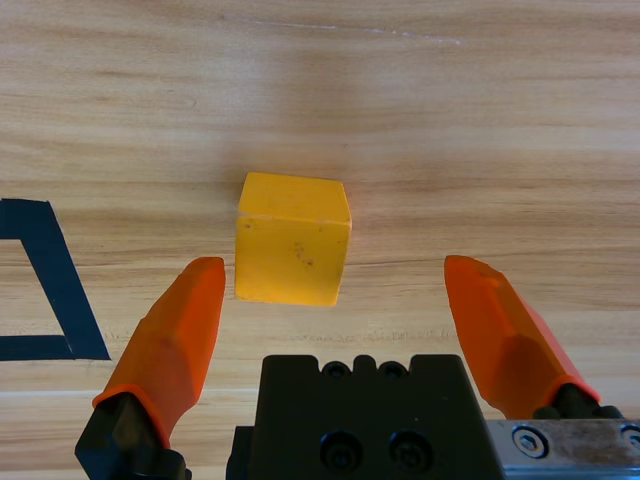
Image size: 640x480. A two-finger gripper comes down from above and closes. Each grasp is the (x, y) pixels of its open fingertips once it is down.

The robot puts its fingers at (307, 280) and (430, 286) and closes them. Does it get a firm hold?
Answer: No

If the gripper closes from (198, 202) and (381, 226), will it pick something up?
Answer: Yes

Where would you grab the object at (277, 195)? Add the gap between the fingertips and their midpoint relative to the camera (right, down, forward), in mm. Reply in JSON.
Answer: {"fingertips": [[216, 216], [363, 229]], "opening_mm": 63, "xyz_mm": [-12, -11, 168]}

